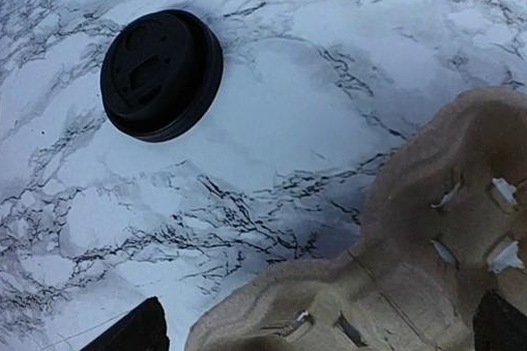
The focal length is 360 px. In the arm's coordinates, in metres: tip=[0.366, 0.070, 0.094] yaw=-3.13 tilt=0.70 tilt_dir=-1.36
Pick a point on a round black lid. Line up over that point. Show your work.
Round black lid: at (162, 71)
Where the gripper would land: (338, 293)
Error right in the image: about -0.103 m
Error up in the image: about 0.115 m
Image right, in the arm's axes = (cos(yaw), sin(yaw)) = (cos(-3.13), sin(-3.13)) = (-1.000, -0.012)
Image up, in the arm's axes = (-sin(yaw), cos(yaw)) = (0.012, -1.000)
Move = error right * image right + error up * image up = -0.103 * (-1.000, -0.012) + 0.115 * (0.012, -1.000) = (0.104, -0.114) m
New position = tip + move = (0.366, 0.070) + (0.104, -0.114) = (0.470, -0.044) m
Length of the move = sqrt(0.104^2 + (-0.114)^2) = 0.154 m
Already lined up (within 0.02 m)? 0.154 >= 0.02, so no
